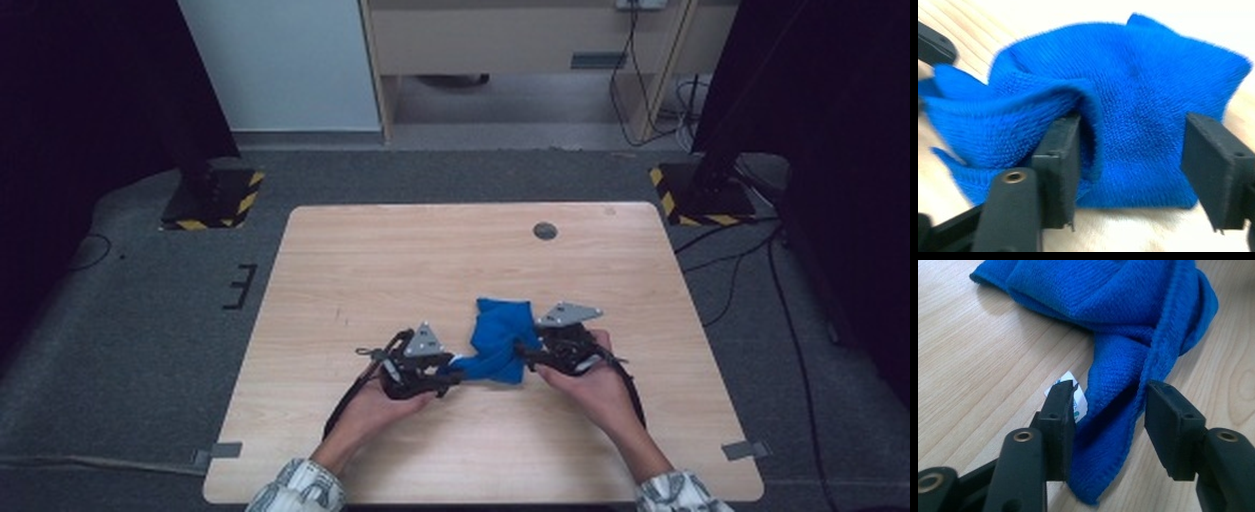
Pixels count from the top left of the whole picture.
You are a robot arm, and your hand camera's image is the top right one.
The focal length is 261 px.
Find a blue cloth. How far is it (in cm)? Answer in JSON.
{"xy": [1120, 98], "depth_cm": 13.8}
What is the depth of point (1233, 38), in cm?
20.5
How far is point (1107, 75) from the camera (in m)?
0.138
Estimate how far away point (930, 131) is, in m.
0.160
